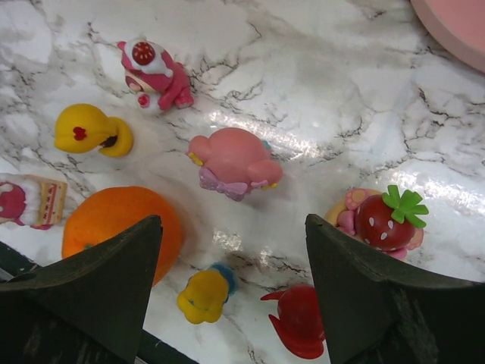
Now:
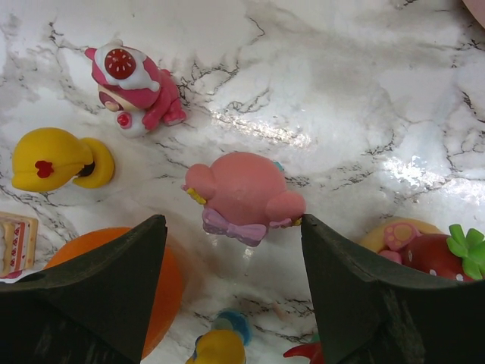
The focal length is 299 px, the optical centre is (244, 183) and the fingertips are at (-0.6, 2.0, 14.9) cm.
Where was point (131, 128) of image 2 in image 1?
[148, 107]
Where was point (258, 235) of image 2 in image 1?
[241, 190]
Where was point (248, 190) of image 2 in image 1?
[235, 156]
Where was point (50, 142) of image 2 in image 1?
[85, 114]
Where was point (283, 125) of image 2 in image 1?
[272, 111]
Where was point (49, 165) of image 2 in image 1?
[83, 131]
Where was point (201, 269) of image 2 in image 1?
[198, 229]
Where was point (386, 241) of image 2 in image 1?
[346, 203]
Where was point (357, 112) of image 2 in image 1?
[332, 102]
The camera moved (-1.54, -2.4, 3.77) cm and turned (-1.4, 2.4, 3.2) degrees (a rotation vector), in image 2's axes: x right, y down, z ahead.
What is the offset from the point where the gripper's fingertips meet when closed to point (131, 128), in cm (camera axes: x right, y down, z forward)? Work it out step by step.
Same point in image 1: (148, 107)
Lens distortion: small
With the camera's turn undone = (148, 107) rotated by (1.4, -2.4, -3.2) degrees = (129, 104)
Shift in y = 104 - 128 = -24 px
Pixels from centre = 104 - 183 = -79 px
Depth = (focal length * move down - pixels from centre * move ahead) / shift = (299 * (-2.4) - (-79) * 3.77) / (-24) = (-717.6 - (-297.83)) / (-24) = -419.77 / (-24) = 17.5 cm
Right of the camera = (x - centre x) * depth / focal length = (131 - 244) * 17.5 / 299 = -6.6 cm
Down from the camera = (y - centre y) * depth / focal length = (128 - 183) * 17.5 / 299 = -3.2 cm
Offset = (right, down, depth) - fingertips = (-6.6, -3.2, 17.5) - (-0.6, 2.0, 14.9) = (-6.0, -5.2, 2.6) cm
Between the fingers? no
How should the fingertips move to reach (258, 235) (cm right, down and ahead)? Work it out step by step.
Same point in image 1: (241, 190)
Lens distortion: small
With the camera's turn undone = (241, 190) rotated by (1.4, -2.4, -3.2) degrees = (229, 183)
Shift in y = 183 - 235 = -52 px
Pixels from centre = 183 - 183 = 0 px
Depth = (focal length * move down - pixels from centre * move ahead) / shift = (299 * (-2.4) - 0 * 3.77) / (-52) = (-717.6 - 0) / (-52) = -717.6 / (-52) = 13.8 cm
Right of the camera = (x - centre x) * depth / focal length = (258 - 244) * 13.8 / 299 = 0.6 cm
Down from the camera = (y - centre y) * depth / focal length = (235 - 183) * 13.8 / 299 = 2.4 cm
Offset = (right, down, depth) - fingertips = (0.6, 2.4, 13.8) - (-0.6, 2.0, 14.9) = (1.2, 0.4, -1.1) cm
Between the fingers? yes
